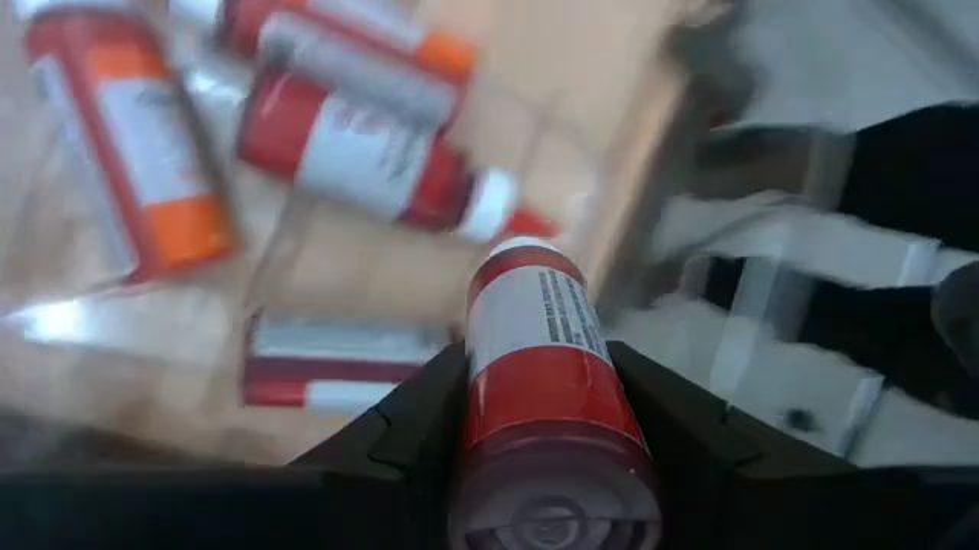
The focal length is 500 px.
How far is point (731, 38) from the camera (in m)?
0.26
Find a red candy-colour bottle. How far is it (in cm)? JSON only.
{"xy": [317, 138], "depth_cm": 16.5}
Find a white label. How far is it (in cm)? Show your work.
Pixel: (364, 155)
Edges: (311, 137), (420, 180)
Span in the image = √((420 − 311)² + (180 − 137)²) = 117 px
True span ≈ 3.8 cm
Distance from the camera = focal length × true span / span in the image = 500 × 3.8 / 117 = 16.2 cm
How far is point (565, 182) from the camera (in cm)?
23.5
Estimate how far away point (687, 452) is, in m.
0.07
